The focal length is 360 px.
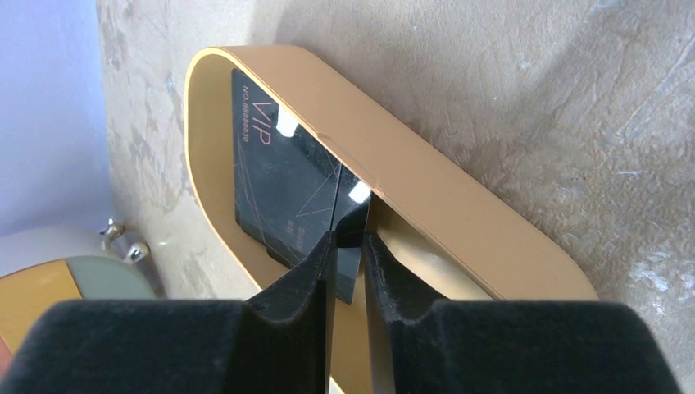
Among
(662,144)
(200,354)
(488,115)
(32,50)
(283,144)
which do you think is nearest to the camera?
(200,354)

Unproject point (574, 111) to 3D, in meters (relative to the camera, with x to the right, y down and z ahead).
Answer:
(0.061, -0.025, 0.097)

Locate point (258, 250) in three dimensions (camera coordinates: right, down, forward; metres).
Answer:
(-0.050, 0.025, 0.186)

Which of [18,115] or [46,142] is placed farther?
[46,142]

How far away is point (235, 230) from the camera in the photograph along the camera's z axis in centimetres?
19.0

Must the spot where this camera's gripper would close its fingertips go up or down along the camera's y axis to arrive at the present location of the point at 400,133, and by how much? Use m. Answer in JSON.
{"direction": "up", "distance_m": 0.039}

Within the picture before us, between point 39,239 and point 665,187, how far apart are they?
654 mm

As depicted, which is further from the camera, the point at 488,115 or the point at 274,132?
the point at 274,132

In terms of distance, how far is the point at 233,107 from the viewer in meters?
0.15

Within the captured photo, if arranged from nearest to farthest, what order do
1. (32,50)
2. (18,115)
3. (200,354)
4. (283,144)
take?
(200,354), (283,144), (32,50), (18,115)

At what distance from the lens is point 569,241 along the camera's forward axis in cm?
10.9

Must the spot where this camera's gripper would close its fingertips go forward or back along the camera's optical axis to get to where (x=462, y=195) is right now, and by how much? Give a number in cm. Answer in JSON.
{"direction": "back", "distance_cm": 4.2}

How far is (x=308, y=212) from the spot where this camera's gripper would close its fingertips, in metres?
0.02

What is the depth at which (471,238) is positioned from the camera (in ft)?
0.31

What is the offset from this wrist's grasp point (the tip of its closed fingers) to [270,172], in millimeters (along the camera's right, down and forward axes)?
(-36, -29, 8)

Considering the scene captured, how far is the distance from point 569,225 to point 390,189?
57mm

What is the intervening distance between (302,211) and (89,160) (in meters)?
0.55

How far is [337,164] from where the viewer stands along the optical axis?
13.1 centimetres

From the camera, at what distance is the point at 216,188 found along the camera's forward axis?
0.19 meters

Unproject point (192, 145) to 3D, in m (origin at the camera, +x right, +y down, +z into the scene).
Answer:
(-0.080, -0.028, 0.174)

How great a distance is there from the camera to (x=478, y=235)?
0.10 meters

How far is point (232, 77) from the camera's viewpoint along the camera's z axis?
0.477 ft

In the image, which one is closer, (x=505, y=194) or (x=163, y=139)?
(x=505, y=194)

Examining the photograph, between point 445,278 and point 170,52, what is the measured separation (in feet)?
0.80

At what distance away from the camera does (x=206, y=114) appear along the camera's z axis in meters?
0.17

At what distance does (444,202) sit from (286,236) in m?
0.09

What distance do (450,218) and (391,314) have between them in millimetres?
41
